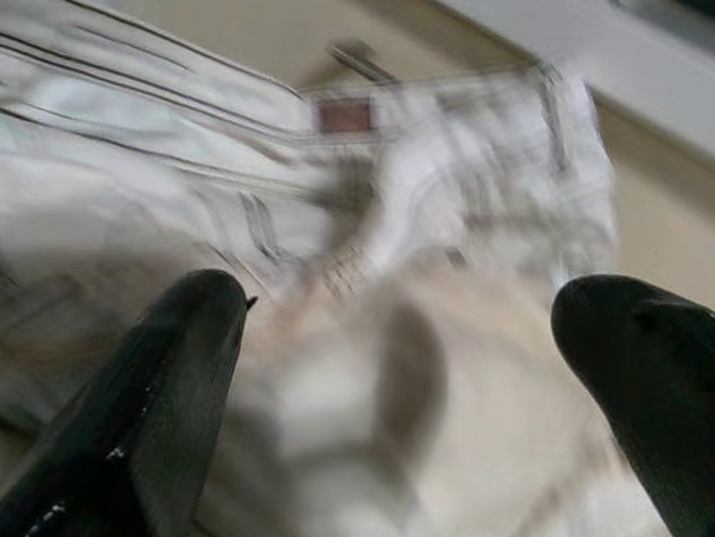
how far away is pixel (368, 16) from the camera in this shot 26.6 centimeters
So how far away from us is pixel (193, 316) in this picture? 7.8 centimeters
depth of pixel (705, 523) 6.7 centimeters
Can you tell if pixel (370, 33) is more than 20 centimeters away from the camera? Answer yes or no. Yes
